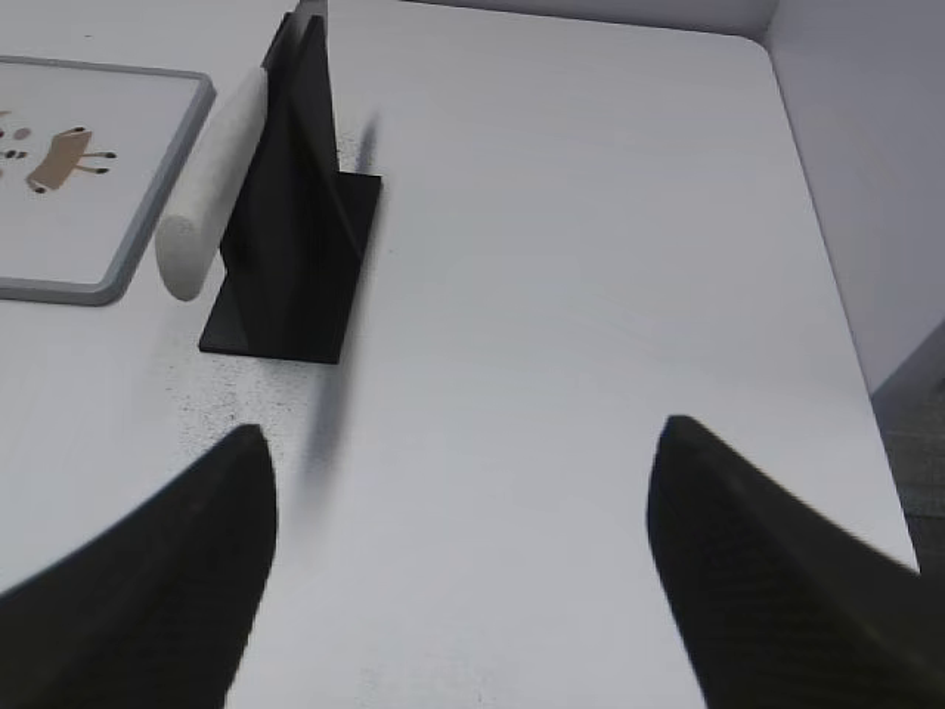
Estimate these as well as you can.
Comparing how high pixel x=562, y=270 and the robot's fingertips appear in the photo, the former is higher.
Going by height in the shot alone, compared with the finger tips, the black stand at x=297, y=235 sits higher.
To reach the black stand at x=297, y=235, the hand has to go left.
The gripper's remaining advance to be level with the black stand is 28.8 centimeters.
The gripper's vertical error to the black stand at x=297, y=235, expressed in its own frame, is 4.6 centimeters down.
